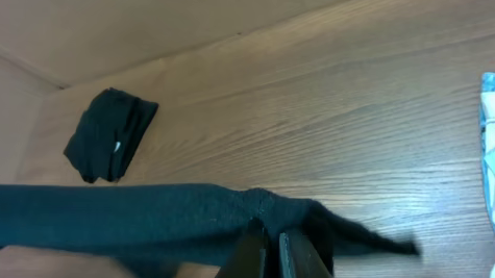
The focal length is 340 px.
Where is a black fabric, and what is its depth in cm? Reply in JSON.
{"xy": [117, 117], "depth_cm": 81.4}
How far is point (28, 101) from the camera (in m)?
1.034
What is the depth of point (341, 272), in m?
0.514
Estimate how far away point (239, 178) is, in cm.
65.8
